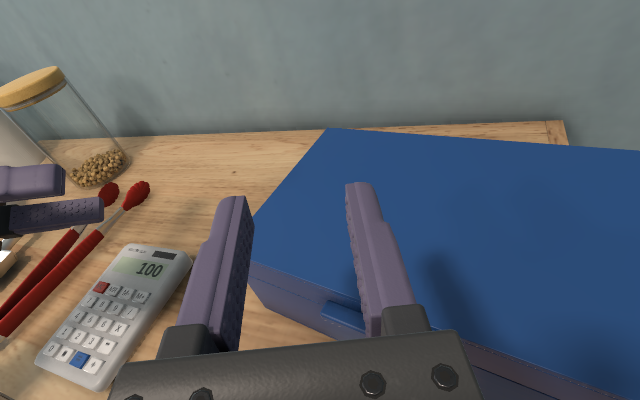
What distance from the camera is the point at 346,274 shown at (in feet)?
0.70

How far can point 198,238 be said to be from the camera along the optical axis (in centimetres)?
41.4

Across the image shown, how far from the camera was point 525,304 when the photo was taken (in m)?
0.17

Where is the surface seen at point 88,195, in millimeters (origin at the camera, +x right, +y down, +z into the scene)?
(-394, -8, 569)

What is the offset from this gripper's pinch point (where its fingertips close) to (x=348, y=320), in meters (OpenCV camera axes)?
(0.026, 0.072, 0.075)

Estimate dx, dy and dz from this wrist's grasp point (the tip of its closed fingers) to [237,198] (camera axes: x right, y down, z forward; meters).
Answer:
(-0.022, -0.003, -0.007)

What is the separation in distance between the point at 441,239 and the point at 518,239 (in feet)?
0.14

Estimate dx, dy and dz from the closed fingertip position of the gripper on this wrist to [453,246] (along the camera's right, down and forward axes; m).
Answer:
(0.091, 0.027, 0.078)

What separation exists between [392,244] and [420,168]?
0.601ft

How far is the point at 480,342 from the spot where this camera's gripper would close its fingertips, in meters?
0.12

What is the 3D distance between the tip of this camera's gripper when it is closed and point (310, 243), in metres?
0.11

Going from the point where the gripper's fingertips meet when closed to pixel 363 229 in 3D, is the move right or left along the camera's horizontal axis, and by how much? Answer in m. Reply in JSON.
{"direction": "right", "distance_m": 0.022}

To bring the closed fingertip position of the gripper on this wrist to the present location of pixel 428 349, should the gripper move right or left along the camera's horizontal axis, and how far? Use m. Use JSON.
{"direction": "right", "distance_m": 0.029}

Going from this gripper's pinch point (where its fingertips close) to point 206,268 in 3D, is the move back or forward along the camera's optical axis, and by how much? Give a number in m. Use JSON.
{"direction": "back", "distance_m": 0.032}

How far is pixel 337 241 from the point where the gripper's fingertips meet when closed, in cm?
11.0

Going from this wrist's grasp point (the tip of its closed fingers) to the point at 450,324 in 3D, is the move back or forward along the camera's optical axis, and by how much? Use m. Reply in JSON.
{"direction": "forward", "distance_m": 0.044}

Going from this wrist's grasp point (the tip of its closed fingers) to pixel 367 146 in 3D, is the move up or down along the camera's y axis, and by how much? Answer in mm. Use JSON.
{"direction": "up", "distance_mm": 51}

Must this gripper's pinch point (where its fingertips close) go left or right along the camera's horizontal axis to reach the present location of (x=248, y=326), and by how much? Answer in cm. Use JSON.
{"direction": "left", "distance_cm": 5.7}

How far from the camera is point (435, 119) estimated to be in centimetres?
45.5

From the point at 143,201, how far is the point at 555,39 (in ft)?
1.85
